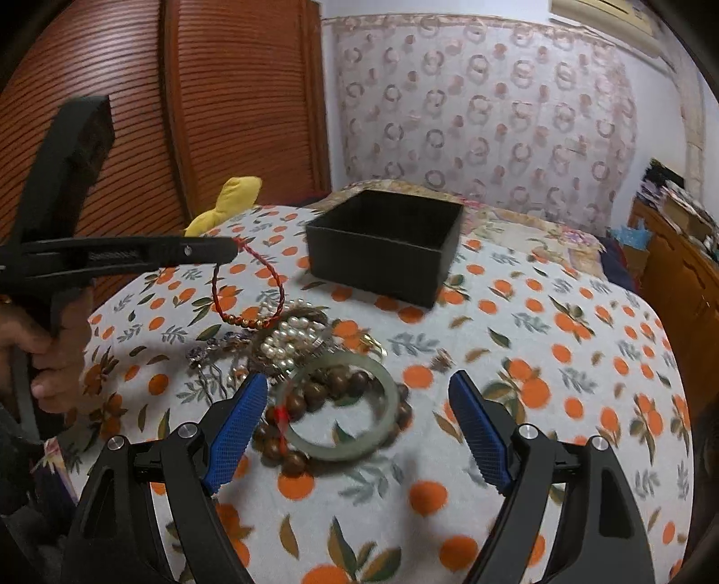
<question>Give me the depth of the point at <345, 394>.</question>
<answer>17.4 centimetres</answer>
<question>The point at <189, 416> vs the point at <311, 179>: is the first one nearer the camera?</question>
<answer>yes</answer>
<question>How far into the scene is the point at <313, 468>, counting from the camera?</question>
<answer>13.5 centimetres</answer>
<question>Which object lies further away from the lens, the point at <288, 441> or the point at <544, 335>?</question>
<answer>the point at <544, 335></answer>
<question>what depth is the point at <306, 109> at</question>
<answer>106.0 centimetres</answer>
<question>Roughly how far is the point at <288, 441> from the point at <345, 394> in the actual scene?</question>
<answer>5.4 centimetres</answer>
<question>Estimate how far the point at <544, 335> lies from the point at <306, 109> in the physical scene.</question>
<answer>134.0 centimetres</answer>
